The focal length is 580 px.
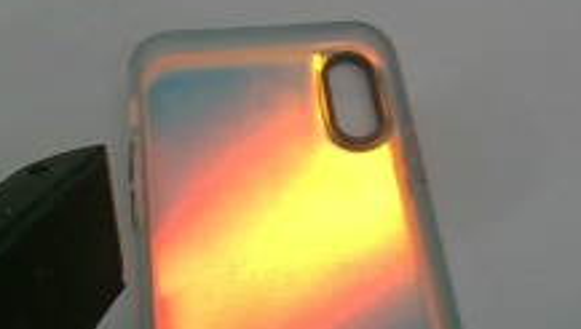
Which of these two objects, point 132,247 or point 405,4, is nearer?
point 132,247

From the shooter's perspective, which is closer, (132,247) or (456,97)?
(132,247)

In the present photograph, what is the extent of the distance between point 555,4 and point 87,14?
15.5 centimetres

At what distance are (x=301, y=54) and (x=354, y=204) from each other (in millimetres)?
50

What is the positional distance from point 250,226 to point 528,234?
0.08 m

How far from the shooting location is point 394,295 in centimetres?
14.9

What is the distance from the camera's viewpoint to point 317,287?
0.488 feet

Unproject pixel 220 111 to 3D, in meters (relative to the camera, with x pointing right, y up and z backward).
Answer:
(-0.019, 0.015, -0.168)

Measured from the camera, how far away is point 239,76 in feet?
0.57

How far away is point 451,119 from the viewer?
6.81 inches

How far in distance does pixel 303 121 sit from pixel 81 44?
0.07 m

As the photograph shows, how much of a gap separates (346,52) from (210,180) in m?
0.06

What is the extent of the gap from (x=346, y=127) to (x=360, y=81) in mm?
16

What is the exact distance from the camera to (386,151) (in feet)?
0.55

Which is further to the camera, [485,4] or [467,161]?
[485,4]

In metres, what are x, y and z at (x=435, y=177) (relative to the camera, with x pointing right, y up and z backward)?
(0.042, -0.004, -0.165)

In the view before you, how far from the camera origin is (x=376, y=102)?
17.3 cm

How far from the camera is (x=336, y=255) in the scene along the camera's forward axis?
0.15 m

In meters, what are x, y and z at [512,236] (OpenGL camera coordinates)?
(0.063, -0.020, -0.159)

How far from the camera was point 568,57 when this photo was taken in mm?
187

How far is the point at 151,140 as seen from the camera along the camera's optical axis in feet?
0.53
